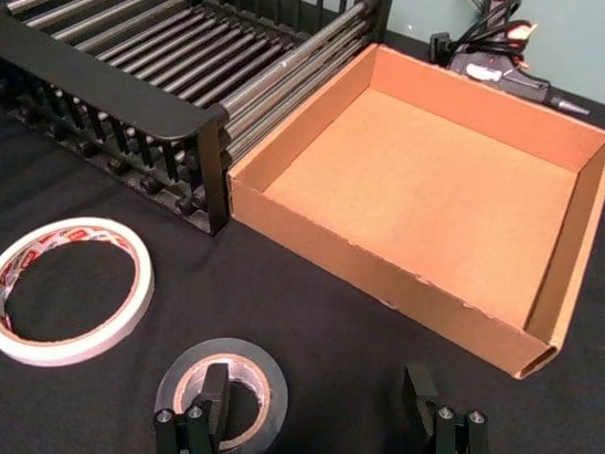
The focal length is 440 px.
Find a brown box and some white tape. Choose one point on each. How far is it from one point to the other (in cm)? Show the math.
Brown box: at (447, 194), depth: about 31.7 cm
White tape: at (84, 347), depth: about 22.1 cm
Offset in the image plane: about 23.5 cm
Depth offset = 31.7 - 22.1 = 9.6 cm
Distance = sqrt(offset in the image plane^2 + depth offset^2) = sqrt(23.5^2 + 9.6^2) = 25.4 cm
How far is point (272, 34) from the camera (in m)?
0.419
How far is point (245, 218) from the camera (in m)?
0.284
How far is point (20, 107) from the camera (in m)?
0.334
